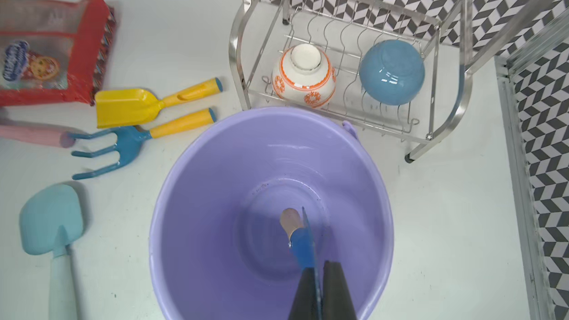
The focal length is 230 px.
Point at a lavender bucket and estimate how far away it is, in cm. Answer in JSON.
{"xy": [214, 195], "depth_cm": 26.3}
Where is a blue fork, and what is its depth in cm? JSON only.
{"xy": [119, 146], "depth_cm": 37.7}
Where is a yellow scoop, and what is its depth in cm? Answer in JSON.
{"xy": [127, 107], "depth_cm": 39.3}
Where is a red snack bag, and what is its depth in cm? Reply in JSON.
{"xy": [38, 47], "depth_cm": 37.8}
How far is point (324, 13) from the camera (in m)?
0.530
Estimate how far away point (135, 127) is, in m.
0.398
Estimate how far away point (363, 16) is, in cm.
52.1
